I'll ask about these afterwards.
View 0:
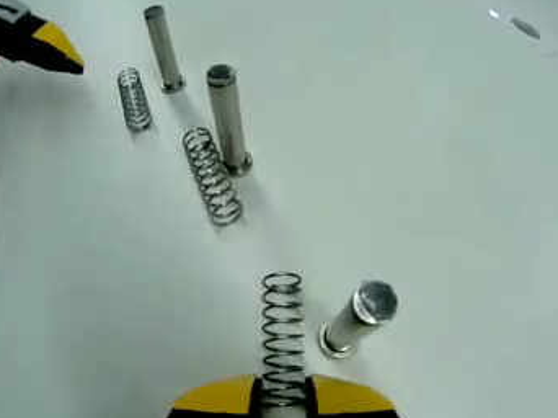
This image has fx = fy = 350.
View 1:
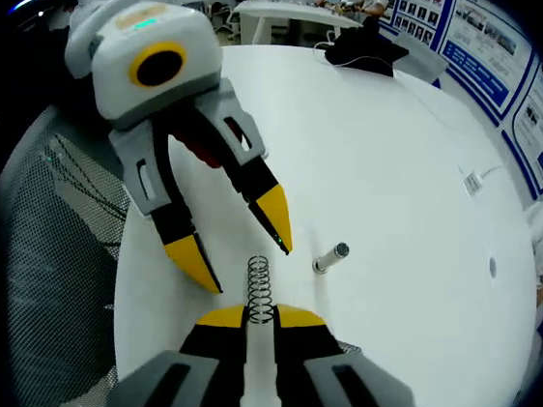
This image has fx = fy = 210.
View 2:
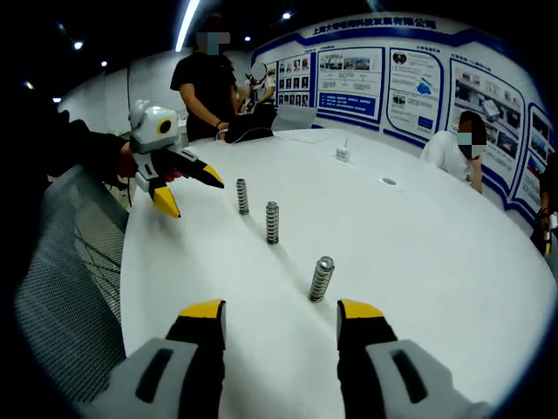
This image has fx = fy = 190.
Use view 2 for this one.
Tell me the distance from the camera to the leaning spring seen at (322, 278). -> 14.6 cm or so.
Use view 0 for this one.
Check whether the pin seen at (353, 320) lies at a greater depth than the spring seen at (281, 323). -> no
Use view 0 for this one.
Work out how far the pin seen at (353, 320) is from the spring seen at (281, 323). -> 5.5 cm
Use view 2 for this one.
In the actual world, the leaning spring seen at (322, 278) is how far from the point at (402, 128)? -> Just about 221.7 cm.
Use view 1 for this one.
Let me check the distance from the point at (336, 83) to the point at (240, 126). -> The distance is about 36.3 cm.
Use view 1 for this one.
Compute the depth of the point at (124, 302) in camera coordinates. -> 15.2 cm or so.
